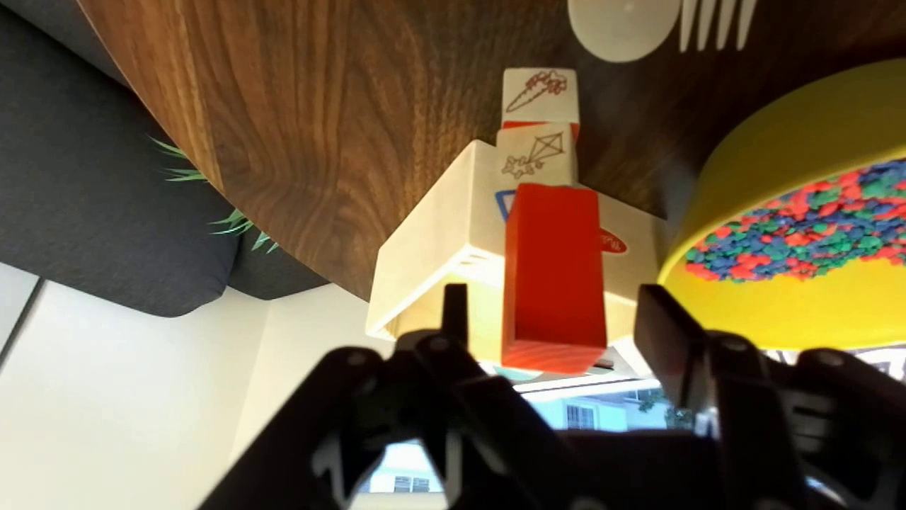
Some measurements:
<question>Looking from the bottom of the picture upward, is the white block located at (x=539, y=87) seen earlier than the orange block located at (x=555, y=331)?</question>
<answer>No.</answer>
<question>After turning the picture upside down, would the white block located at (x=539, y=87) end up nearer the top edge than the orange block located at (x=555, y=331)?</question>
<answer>No.</answer>
